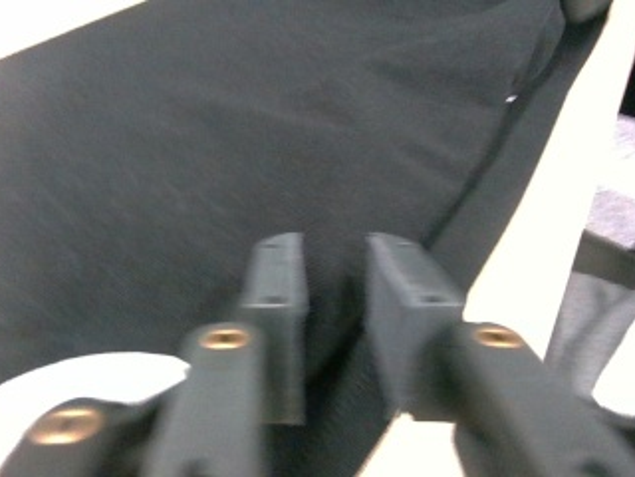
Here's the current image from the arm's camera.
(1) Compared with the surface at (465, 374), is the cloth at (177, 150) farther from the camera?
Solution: Yep
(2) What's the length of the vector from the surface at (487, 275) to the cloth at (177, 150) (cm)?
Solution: 12.6
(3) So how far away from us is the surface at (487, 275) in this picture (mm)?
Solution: 146
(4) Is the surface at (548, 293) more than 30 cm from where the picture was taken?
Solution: Nope
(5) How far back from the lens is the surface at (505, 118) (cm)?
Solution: 19.5
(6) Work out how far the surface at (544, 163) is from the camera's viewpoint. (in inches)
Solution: 7.3
